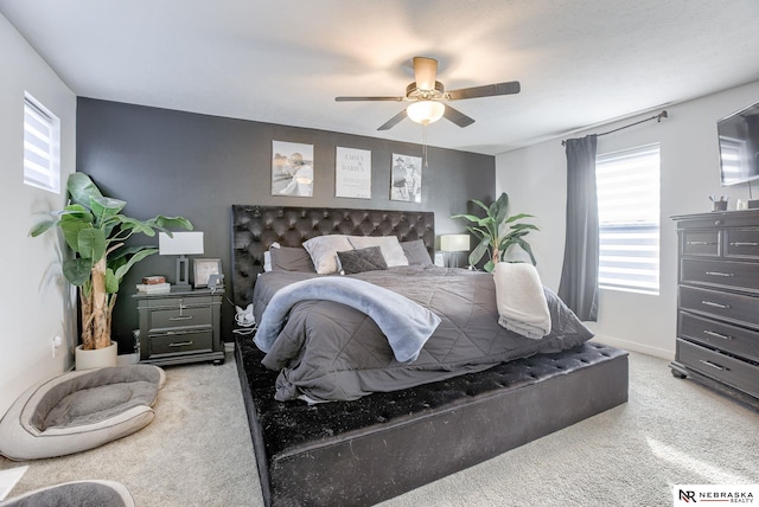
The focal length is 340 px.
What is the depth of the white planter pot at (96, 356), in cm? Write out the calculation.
Edges: (74, 358), (117, 354)
Actual size ≈ 34.1 cm
Apparent size = sqrt((117 - 74)^2 + (358 - 354)^2) = 43 px
Depth = focal length * actual size / apparent size = 340 * 34.1 / 43 = 269.6 cm
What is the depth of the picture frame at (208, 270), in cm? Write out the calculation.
Edges: (192, 274), (223, 274)
Actual size ≈ 30.0 cm
Apparent size = 223 - 192 = 31 px
Depth = focal length * actual size / apparent size = 340 * 30.0 / 31 = 329.0 cm
